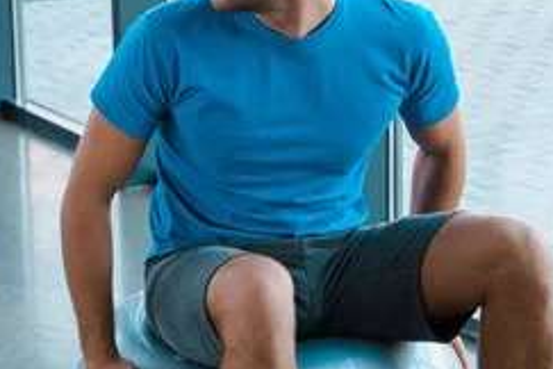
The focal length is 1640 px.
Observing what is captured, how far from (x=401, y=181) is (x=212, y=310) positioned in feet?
4.83

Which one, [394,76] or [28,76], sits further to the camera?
[28,76]

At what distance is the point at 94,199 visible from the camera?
2383 mm

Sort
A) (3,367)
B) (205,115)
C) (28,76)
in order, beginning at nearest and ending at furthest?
1. (205,115)
2. (3,367)
3. (28,76)

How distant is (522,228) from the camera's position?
232cm

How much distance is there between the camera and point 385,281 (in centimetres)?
239

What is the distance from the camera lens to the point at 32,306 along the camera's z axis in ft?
11.8

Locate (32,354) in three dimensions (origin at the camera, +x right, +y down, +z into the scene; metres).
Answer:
(-0.50, 0.35, 3.35)

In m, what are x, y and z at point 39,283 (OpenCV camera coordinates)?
(-0.54, 0.23, 3.75)

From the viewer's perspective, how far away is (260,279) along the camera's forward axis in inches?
87.4

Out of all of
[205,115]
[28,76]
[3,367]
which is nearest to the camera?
[205,115]

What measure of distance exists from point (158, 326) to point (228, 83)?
0.38 meters

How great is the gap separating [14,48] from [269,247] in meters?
3.02

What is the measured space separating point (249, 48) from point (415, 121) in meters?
0.32

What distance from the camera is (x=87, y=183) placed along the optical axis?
2.38 metres

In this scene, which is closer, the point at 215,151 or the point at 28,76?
the point at 215,151

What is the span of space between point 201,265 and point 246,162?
0.17 metres

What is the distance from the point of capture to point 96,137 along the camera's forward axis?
238 cm

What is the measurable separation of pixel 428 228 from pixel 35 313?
55.2 inches

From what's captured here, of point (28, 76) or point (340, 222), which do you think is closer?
point (340, 222)

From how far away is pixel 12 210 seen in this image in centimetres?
428

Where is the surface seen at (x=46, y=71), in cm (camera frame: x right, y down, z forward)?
(-73, -36, 516)

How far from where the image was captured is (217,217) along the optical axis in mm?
2437
